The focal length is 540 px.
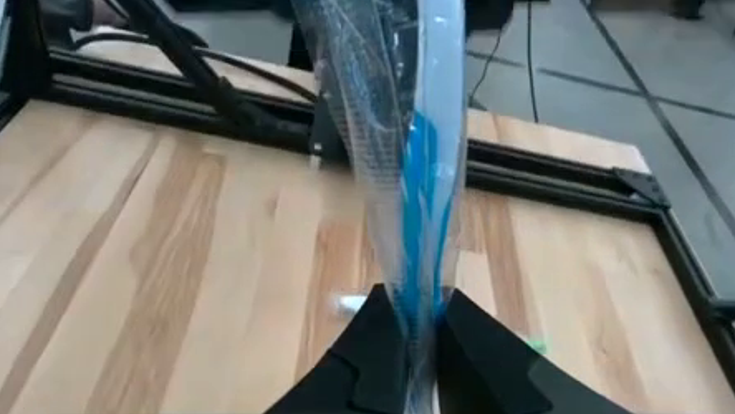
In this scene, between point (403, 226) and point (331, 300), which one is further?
point (331, 300)

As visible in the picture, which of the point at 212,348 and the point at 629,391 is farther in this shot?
the point at 629,391

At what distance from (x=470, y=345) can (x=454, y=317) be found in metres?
0.012

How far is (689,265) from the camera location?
590 mm

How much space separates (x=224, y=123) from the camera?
589mm

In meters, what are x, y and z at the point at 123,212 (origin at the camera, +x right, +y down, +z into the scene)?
(-0.221, 0.005, 0.484)

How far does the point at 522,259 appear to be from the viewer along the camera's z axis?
22.03 inches

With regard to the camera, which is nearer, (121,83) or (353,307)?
(353,307)

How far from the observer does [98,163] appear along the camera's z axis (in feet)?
1.716

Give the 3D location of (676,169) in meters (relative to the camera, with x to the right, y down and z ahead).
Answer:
(1.539, -0.185, 2.664)

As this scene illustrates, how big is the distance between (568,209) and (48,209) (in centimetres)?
55.0

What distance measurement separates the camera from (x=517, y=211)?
61.8 centimetres

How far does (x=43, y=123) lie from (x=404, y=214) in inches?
22.47

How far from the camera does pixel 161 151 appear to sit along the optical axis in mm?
556

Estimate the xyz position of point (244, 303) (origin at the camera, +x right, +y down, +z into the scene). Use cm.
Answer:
(-10.2, 8.0, 44.2)

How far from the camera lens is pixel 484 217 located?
1.957 feet

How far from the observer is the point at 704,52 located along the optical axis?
4032 mm

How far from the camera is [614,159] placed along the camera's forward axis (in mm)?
736

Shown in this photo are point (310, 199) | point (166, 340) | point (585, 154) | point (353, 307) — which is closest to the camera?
point (166, 340)

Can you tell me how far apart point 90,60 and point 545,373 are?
66.0 centimetres

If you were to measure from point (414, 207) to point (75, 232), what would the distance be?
0.444m

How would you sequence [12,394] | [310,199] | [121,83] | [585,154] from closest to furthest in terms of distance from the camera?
[12,394], [310,199], [121,83], [585,154]

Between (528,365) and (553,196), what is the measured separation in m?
0.606
